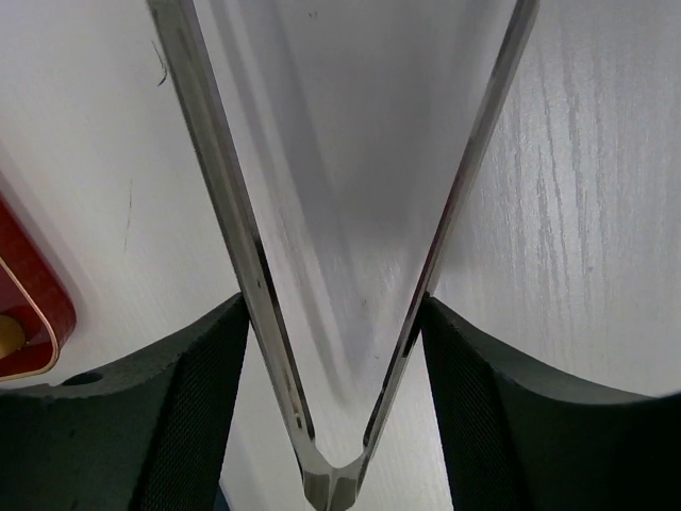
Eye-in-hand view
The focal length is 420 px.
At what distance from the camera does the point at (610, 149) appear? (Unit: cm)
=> approximately 13.3 cm
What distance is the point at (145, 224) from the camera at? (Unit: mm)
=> approximately 184 mm
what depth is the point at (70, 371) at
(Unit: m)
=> approximately 0.241 m
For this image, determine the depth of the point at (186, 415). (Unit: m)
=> approximately 0.090 m
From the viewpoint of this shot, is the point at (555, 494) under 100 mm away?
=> yes
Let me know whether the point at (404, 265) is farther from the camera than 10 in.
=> no
